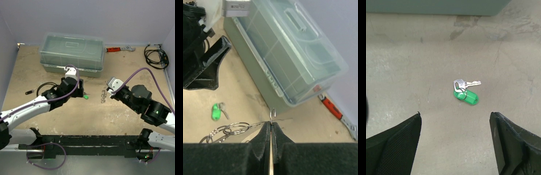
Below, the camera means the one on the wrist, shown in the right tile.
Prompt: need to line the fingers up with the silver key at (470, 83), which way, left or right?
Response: The answer is right.

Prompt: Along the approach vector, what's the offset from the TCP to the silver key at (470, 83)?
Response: About 12.4 cm, forward only.

